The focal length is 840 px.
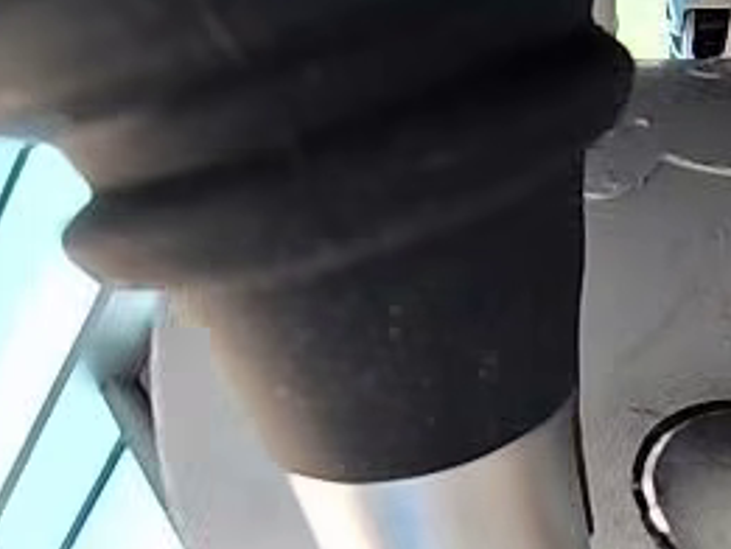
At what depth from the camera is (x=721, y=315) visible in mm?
85

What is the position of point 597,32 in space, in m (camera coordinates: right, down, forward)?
(0.015, -0.015, 0.054)

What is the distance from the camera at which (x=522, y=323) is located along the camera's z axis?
0.057 m

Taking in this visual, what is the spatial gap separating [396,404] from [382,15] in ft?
0.081

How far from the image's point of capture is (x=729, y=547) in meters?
0.072

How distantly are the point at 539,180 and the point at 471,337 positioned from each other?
0.011 m

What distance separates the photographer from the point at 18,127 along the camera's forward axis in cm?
5.9

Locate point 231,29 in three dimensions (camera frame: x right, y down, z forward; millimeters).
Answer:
(-7, -13, 49)

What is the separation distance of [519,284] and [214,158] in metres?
0.020

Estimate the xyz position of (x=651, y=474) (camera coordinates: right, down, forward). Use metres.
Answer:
(0.029, 0.020, 0.080)

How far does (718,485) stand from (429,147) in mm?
47

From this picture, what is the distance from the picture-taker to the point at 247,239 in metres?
0.055

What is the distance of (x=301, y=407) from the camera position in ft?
0.198

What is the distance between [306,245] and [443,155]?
0.010 metres

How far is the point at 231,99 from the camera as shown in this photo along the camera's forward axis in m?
0.051

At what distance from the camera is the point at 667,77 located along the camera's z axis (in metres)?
0.098

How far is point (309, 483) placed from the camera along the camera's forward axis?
6.4 centimetres
